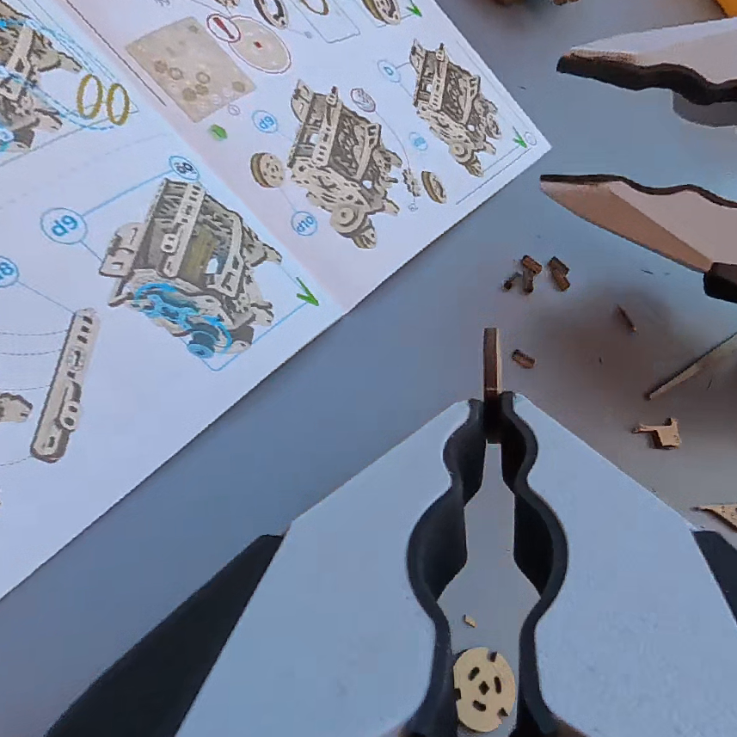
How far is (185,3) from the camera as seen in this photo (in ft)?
0.828

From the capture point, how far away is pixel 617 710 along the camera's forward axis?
0.207 ft

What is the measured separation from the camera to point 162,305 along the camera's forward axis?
0.669 feet

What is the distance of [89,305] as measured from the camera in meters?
0.198

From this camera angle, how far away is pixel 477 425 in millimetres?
121

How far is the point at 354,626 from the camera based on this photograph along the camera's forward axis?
3.13 inches

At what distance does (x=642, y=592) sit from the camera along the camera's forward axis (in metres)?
0.077

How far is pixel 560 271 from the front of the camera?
0.939 feet

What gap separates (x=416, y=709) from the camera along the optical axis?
0.222ft
